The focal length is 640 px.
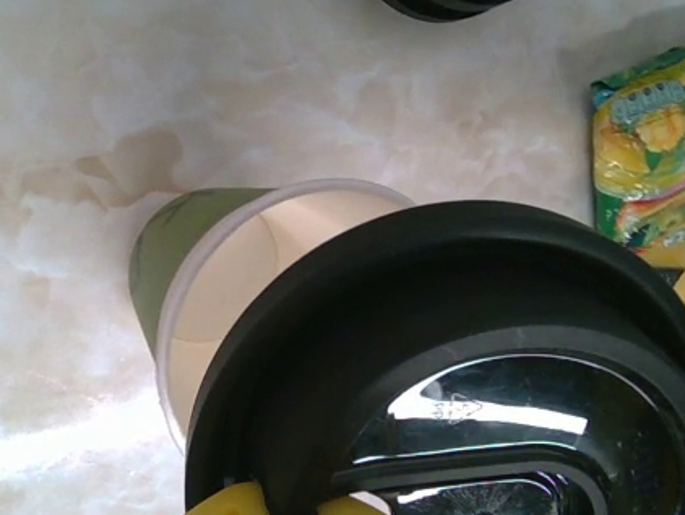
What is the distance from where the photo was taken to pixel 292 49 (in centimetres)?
25.8

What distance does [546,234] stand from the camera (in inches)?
3.61

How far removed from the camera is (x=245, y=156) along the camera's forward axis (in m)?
0.26

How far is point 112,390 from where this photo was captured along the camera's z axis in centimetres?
24.8

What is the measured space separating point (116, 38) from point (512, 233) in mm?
185

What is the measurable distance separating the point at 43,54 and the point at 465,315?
0.634ft

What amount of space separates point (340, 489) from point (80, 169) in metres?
0.18

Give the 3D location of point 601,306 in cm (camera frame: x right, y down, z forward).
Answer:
(3.7, 0.7, 9.4)

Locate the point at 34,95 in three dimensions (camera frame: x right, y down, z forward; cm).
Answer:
(-10.6, -5.6, 21.5)

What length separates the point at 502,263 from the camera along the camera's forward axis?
94 mm

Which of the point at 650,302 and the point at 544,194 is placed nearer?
the point at 650,302

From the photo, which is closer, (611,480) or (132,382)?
(611,480)

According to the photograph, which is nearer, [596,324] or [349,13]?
[596,324]

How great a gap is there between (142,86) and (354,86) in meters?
0.09

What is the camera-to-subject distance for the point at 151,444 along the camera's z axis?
0.26 m

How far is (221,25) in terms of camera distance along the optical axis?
242mm

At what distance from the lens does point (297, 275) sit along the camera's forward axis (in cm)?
8.7

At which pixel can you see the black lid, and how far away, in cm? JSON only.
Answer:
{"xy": [476, 385], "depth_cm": 8.7}
